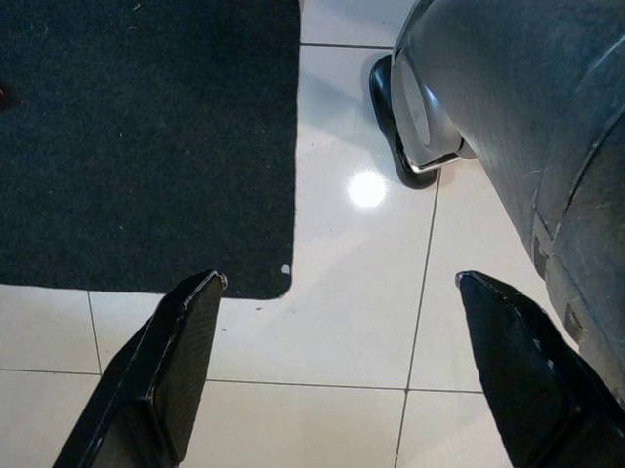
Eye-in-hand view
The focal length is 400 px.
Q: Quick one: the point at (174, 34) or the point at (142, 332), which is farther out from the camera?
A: the point at (174, 34)
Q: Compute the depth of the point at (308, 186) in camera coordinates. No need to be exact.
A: about 59 cm
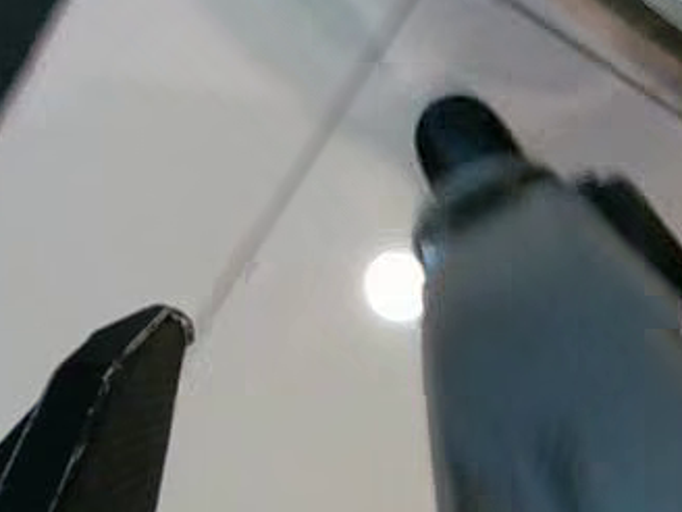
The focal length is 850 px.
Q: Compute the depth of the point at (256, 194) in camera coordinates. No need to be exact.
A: about 65 cm
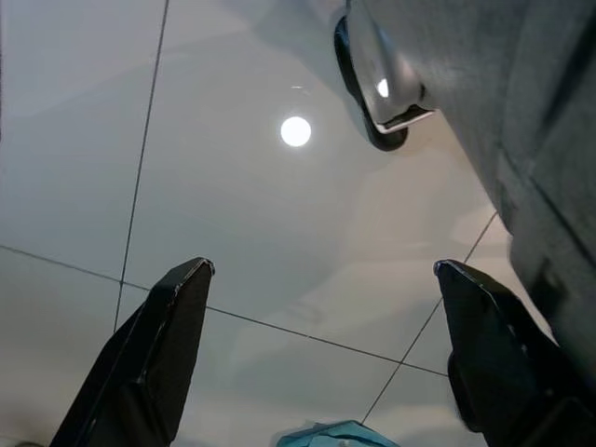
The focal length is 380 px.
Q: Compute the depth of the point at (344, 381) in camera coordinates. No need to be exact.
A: about 83 cm
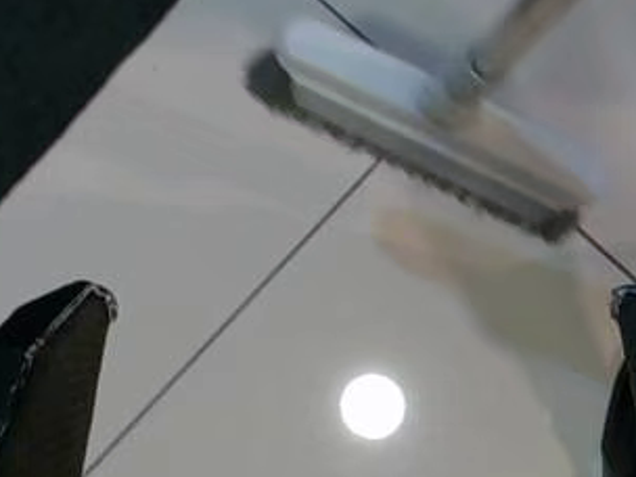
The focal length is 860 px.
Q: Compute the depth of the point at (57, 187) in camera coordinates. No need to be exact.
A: about 73 cm
